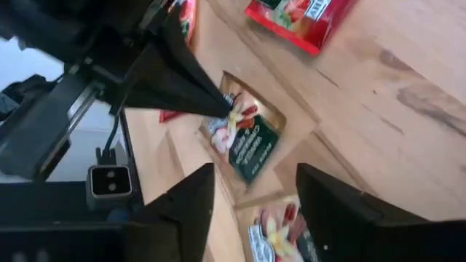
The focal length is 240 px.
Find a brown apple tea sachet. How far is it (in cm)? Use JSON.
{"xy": [242, 135], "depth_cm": 16.7}
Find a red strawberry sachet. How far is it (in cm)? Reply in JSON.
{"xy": [303, 20], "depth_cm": 13.9}
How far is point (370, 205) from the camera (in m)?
0.065
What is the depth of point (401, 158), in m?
0.099
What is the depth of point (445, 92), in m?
0.091
